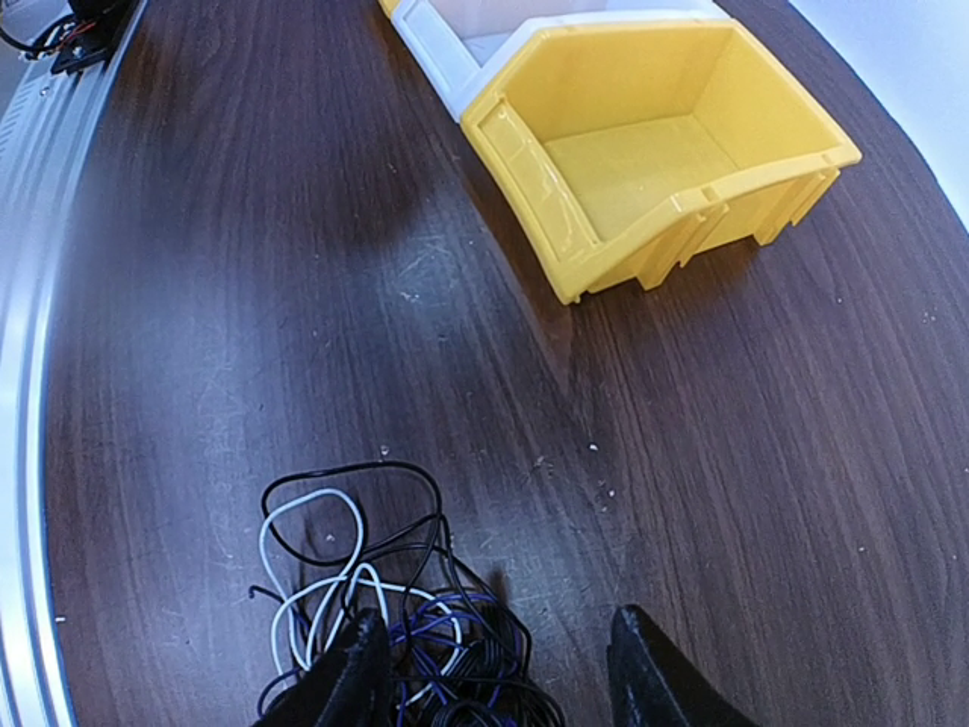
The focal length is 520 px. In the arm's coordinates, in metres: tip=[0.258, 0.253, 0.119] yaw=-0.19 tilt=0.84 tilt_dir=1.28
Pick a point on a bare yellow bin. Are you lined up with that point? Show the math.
Bare yellow bin: at (644, 144)
Going straight down, the gripper lands at: (473, 608)
Error right in the image ≈ 0.105 m
Error up in the image ≈ 0.251 m
Image right, in the arm's axes = (cos(yaw), sin(yaw)) = (cos(-0.19), sin(-0.19)) = (0.982, -0.189)
Image up, in the arm's axes = (-sin(yaw), cos(yaw)) = (0.189, 0.982)
Move = error right * image right + error up * image up = 0.105 * (0.982, -0.189) + 0.251 * (0.189, 0.982) = (0.151, 0.227) m
Goal = tip + move = (0.258, 0.253) + (0.151, 0.227) = (0.409, 0.480) m
Distance to move = sqrt(0.151^2 + 0.227^2) = 0.273 m
Lined up (within 0.02 m)? 0.273 >= 0.02, so no
